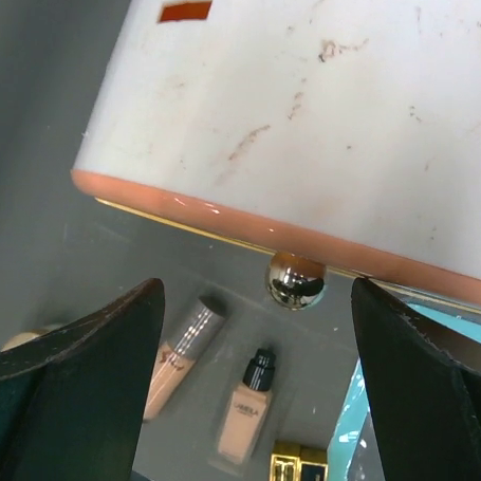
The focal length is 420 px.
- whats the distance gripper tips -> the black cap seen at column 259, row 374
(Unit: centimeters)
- 21.3 centimeters
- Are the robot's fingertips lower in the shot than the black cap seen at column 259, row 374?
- no
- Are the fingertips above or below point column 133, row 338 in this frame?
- above
